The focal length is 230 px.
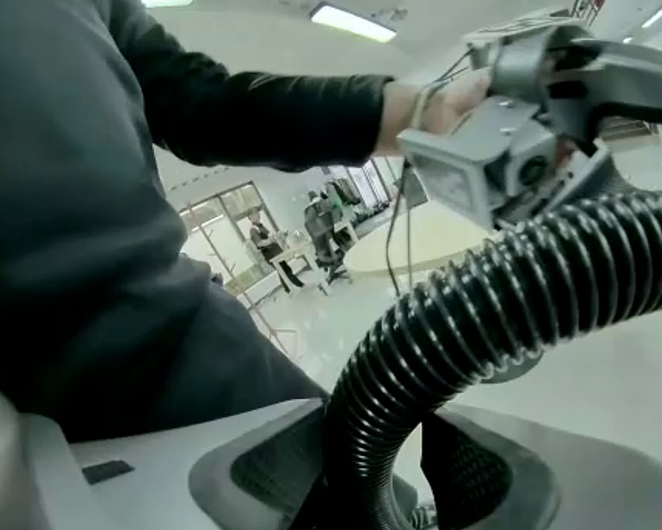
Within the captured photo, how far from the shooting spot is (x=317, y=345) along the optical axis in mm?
2093

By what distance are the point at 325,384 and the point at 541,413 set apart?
4.268 feet

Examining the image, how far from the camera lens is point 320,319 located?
2.618m

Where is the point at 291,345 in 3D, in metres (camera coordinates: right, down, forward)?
(-0.429, 0.843, 2.388)

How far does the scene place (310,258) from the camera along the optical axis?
10.189ft

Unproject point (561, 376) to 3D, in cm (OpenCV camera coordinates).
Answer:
(95.1, 45.9, 62.2)

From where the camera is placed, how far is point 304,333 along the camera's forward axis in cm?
251.2

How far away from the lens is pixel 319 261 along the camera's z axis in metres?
3.161

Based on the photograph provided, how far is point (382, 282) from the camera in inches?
104.41

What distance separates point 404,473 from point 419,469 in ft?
0.222

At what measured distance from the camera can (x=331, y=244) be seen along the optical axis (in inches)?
124.32

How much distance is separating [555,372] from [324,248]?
275.1 centimetres

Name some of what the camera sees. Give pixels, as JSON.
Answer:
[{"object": "hose", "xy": [531, 305]}]

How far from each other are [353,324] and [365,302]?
0.366 m

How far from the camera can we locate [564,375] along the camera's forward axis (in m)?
0.616

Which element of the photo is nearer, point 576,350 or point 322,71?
point 576,350
